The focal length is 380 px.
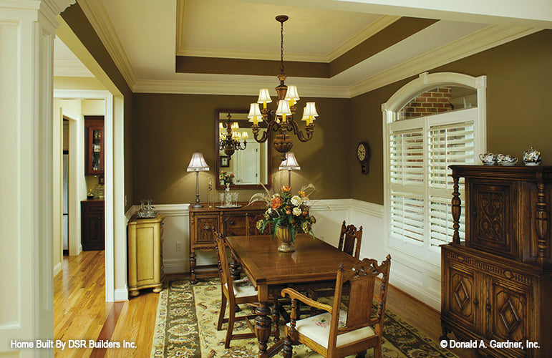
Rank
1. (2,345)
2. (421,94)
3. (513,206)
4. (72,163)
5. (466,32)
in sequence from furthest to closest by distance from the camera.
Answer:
(72,163), (421,94), (466,32), (513,206), (2,345)

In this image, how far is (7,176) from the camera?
1.48 meters

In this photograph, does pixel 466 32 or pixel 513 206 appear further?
pixel 466 32

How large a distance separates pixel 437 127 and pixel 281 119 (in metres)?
1.62

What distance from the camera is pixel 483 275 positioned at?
2.87 meters

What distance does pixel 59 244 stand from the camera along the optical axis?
18.5ft

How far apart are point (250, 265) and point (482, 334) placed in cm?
182

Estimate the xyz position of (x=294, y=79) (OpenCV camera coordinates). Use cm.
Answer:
(25, -135, 520)

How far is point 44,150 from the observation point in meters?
1.58

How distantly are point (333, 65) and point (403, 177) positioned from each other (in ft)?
5.66

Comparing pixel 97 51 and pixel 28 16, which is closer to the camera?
pixel 28 16

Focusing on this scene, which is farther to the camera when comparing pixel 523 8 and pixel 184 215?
pixel 184 215

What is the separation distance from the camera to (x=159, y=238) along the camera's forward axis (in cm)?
461

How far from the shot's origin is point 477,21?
2.35 metres

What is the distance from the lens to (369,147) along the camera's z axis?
17.5 feet

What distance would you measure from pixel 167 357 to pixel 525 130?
334 cm

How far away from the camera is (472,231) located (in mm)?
3076

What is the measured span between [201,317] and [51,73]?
111 inches

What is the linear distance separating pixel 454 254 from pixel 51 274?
2.88 metres

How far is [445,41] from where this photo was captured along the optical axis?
360 centimetres

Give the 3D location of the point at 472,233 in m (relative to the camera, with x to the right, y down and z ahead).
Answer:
(1.58, 0.44, 3.08)

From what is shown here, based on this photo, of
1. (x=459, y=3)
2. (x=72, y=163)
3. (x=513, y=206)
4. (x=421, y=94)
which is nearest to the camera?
(x=459, y=3)

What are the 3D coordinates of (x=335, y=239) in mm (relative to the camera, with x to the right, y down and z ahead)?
(917, 934, 5910)
